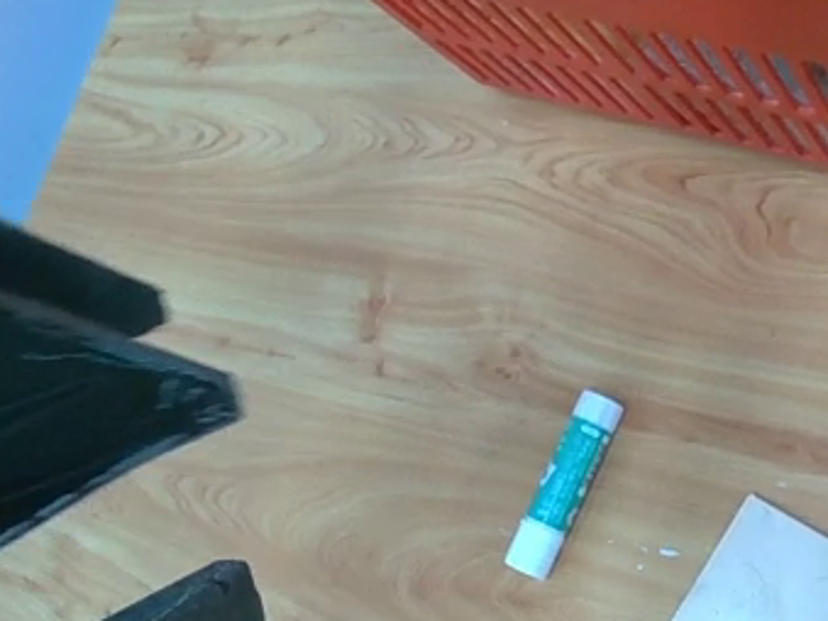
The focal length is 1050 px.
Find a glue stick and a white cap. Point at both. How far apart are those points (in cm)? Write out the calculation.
Glue stick: at (597, 414), depth ≈ 44.6 cm
White cap: at (538, 541), depth ≈ 44.3 cm
Gap in the image plane ≈ 5.9 cm
Depth gap = 44.6 − 44.3 = 0.3 cm
Distance = √(gap in the image plane² + depth gap²) = √(5.9² + 0.3²) = 5.9 cm
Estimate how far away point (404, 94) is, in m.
0.569
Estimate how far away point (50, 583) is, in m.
0.598
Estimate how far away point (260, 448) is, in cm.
55.1
